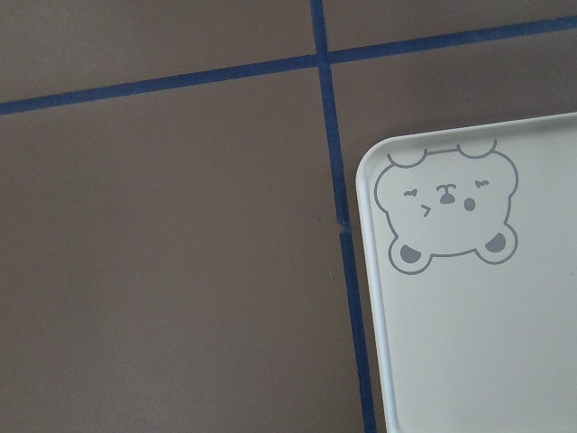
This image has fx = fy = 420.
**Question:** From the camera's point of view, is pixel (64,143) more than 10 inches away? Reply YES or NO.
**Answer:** YES

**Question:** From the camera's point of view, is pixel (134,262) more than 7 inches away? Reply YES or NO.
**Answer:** YES

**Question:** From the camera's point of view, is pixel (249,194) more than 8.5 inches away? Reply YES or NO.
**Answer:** YES

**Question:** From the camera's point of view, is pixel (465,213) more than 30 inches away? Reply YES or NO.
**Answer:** NO

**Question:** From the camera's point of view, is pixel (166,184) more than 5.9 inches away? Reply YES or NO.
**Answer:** YES

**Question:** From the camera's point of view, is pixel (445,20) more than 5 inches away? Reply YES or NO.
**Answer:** YES

